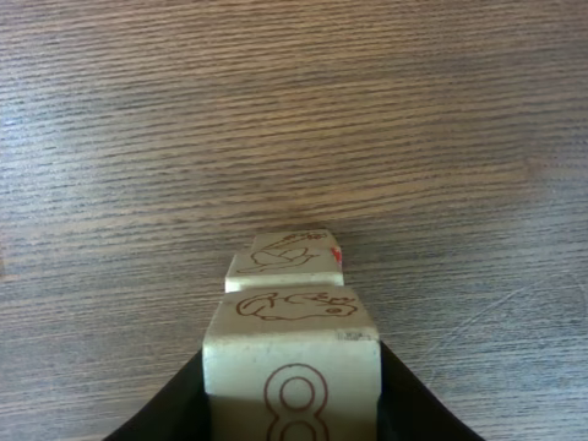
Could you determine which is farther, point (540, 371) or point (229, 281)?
point (540, 371)

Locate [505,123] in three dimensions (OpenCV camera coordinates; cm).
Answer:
(8.3, -3.8, 15.5)

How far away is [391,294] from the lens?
165 millimetres

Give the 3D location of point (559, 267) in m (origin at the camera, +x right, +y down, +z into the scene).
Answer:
(0.111, 0.020, 0.165)

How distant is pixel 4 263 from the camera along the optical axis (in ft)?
0.521

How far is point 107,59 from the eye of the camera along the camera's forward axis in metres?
0.148

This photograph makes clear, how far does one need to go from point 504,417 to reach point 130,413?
0.542 feet

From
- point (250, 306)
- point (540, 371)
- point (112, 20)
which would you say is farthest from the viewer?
point (540, 371)

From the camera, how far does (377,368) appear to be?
70 millimetres

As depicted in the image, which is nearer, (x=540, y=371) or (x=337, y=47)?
(x=337, y=47)

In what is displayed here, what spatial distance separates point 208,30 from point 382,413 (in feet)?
0.454

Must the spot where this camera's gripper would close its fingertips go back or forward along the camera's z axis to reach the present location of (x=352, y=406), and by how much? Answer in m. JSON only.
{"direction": "back", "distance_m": 0.024}

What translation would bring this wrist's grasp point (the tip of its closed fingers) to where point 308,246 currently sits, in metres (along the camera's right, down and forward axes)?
(0.005, -0.025, 0.035)

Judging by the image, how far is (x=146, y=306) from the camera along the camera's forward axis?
16.3cm

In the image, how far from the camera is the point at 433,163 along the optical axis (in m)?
0.157

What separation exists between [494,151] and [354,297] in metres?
0.106

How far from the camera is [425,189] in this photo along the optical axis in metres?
0.158

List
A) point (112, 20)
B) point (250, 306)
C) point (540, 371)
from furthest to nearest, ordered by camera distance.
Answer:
1. point (540, 371)
2. point (112, 20)
3. point (250, 306)

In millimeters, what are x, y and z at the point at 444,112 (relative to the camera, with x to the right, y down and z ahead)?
(58, -42, 154)

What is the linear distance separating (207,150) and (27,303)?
0.097m

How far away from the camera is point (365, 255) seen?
6.38 inches

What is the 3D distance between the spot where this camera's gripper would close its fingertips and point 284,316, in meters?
0.022

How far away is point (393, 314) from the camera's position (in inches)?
6.56

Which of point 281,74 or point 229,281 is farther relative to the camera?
point 281,74

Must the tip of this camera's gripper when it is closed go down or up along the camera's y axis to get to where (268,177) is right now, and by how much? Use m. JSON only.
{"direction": "up", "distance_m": 0.051}

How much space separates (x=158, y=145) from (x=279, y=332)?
107 mm

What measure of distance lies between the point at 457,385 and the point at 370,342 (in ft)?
0.421
